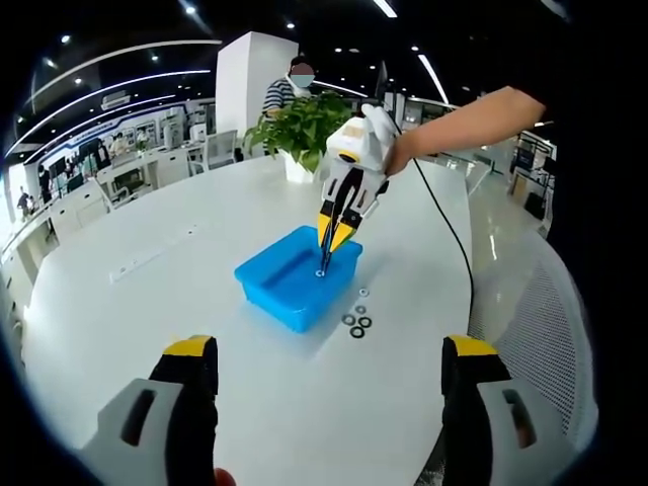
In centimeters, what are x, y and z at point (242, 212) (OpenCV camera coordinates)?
(-23.4, -8.7, 54.9)

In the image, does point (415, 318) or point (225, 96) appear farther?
point (225, 96)

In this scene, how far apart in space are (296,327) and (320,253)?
0.169 meters

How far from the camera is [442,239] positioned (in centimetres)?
47.8

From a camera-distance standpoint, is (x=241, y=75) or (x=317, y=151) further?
(x=241, y=75)

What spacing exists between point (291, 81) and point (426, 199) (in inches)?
50.63

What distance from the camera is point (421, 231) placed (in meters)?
0.504

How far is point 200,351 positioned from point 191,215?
1.872ft

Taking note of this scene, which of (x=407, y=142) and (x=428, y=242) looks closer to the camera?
(x=407, y=142)

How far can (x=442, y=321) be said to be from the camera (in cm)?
27.5

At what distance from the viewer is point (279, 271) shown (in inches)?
13.77

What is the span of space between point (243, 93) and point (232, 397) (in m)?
3.415

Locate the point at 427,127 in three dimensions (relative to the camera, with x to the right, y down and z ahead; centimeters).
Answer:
(15.2, -17.7, 26.4)

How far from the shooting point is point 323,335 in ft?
0.846

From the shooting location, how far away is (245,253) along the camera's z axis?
393 millimetres

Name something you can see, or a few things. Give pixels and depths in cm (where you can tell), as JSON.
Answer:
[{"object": "blue container", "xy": [270, 294]}, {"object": "white power strip", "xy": [152, 254], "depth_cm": 36.3}, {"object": "green plant", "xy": [305, 122], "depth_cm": 58.5}, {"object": "small washer", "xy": [321, 272], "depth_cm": 34.6}]

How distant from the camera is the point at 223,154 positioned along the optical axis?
2290 millimetres

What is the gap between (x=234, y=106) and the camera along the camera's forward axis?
2.573 metres
